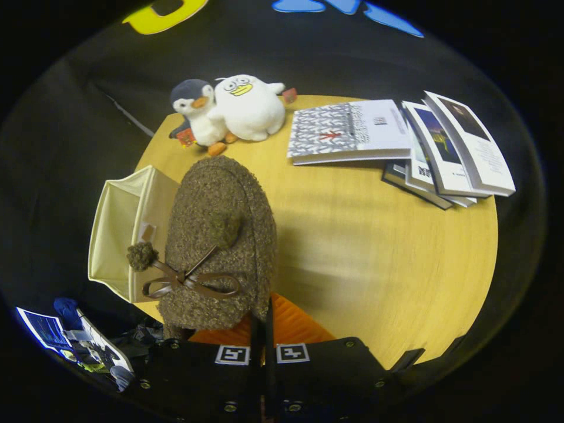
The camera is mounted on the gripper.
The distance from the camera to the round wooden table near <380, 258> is 30 cm.
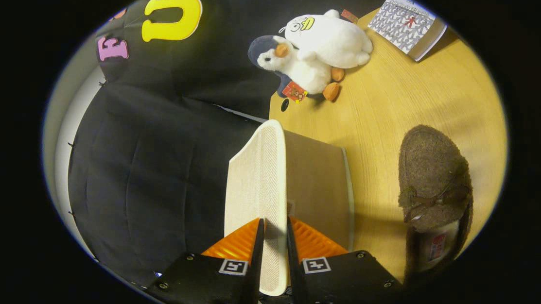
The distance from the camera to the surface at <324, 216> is 19 cm.
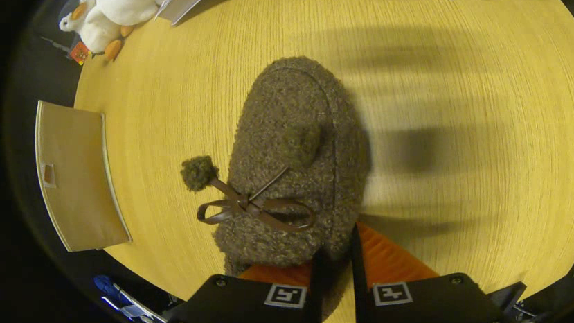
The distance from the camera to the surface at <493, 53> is 11 cm.
